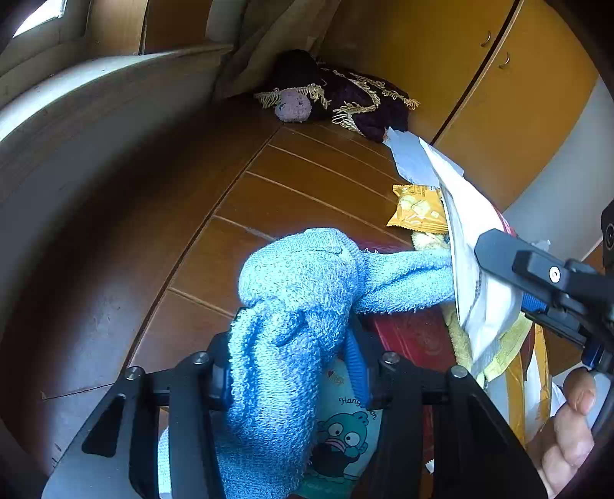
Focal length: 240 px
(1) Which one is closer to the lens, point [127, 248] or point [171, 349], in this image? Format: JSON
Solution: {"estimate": "point [171, 349]"}
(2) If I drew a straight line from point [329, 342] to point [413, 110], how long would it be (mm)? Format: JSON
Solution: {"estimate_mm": 654}
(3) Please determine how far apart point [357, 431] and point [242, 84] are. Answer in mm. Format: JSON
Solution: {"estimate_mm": 406}
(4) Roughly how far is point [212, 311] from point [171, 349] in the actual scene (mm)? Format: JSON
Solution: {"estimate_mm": 32}
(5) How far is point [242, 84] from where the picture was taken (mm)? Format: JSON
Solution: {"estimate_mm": 284}
